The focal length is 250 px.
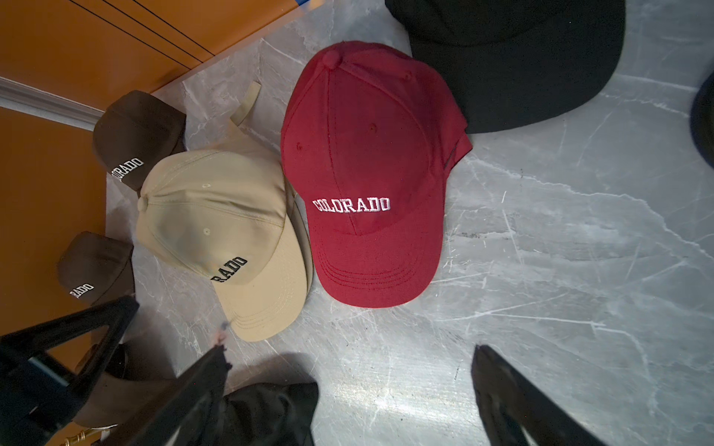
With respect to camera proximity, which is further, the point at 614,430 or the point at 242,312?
the point at 242,312

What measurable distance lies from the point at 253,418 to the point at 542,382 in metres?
0.317

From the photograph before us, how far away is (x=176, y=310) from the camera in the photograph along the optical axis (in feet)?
1.546

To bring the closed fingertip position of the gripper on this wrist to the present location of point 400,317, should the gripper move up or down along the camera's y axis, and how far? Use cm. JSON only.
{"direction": "down", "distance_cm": 5.8}

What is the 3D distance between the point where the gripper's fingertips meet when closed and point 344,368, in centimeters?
25.7

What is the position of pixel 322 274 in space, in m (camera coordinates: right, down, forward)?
(-0.032, 0.064, 0.304)

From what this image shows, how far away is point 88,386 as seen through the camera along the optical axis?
0.176 meters

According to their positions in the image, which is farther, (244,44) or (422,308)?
(244,44)

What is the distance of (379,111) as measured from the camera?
20.1 centimetres

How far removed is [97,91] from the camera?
563 millimetres

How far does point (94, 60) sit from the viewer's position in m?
0.475

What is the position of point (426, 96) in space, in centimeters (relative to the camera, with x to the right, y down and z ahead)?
(6.7, -9.8, 21.6)

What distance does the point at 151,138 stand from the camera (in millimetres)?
446

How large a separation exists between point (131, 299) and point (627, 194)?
44.9 centimetres

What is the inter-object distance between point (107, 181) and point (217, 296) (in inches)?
18.45

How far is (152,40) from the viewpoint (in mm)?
446

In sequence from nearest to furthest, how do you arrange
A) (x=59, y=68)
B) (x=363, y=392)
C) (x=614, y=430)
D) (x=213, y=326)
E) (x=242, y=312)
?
(x=614, y=430) < (x=363, y=392) < (x=242, y=312) < (x=213, y=326) < (x=59, y=68)

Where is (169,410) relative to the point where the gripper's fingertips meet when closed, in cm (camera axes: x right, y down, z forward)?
(-4.9, -0.3, -2.8)

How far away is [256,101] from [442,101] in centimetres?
30.9

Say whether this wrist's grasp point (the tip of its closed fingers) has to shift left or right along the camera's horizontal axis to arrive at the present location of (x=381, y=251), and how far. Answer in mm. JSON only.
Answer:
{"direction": "right", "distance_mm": 33}

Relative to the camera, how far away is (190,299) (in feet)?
1.495

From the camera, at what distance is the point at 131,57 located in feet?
1.569

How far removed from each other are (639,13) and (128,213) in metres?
0.841

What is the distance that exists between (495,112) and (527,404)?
24.7 centimetres

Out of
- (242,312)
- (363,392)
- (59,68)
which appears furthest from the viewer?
(59,68)

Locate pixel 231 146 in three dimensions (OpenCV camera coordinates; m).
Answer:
(-0.141, -0.079, 0.299)
